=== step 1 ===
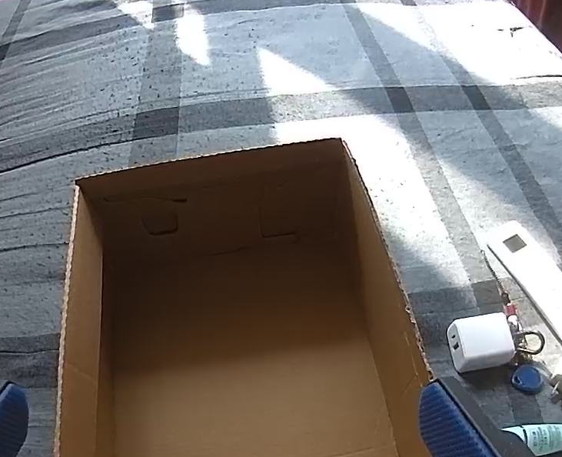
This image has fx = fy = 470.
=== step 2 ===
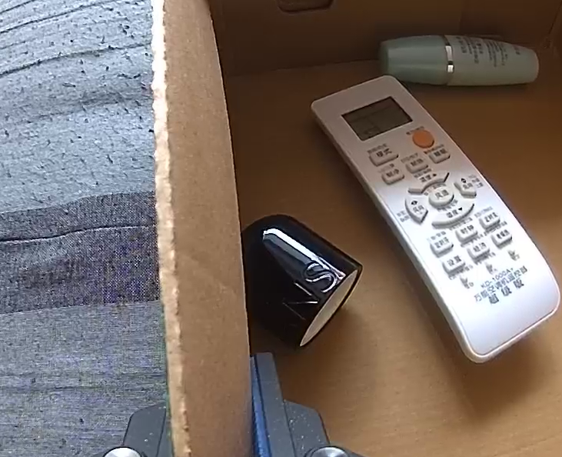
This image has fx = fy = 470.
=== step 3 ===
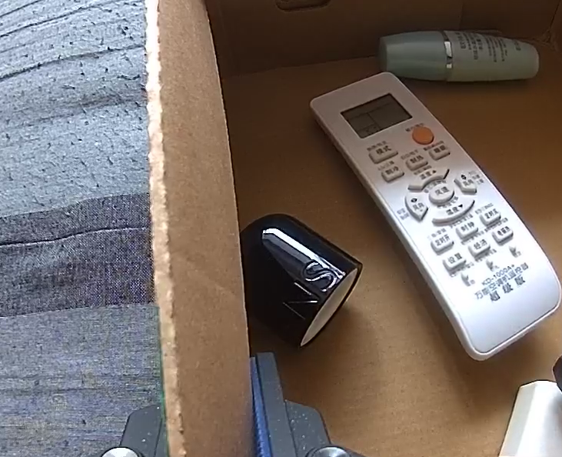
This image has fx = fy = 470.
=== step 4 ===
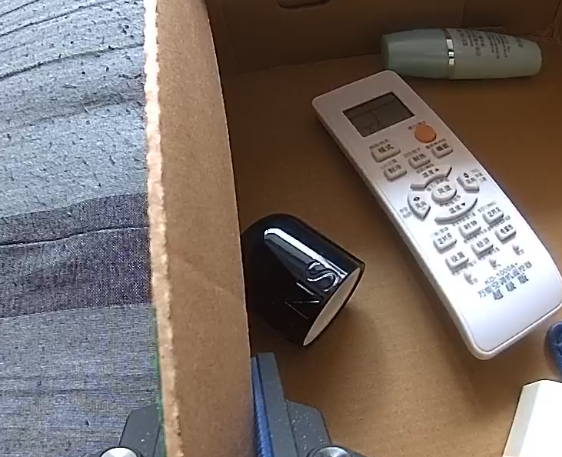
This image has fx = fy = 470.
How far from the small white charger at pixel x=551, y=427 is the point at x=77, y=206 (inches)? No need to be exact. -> 9
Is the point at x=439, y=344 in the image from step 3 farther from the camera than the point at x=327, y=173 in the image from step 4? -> no
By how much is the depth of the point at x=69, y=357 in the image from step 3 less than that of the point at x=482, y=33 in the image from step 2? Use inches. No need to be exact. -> 2
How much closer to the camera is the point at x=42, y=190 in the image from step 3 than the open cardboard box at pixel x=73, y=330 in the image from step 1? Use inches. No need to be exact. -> 2
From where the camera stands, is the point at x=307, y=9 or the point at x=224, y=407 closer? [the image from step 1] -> point at x=224, y=407
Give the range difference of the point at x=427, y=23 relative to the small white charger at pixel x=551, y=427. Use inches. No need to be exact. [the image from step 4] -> 4
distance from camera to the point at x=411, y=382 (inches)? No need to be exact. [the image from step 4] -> 7
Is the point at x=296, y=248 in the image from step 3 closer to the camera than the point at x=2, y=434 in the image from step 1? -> no
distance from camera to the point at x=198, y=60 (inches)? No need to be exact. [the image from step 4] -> 5
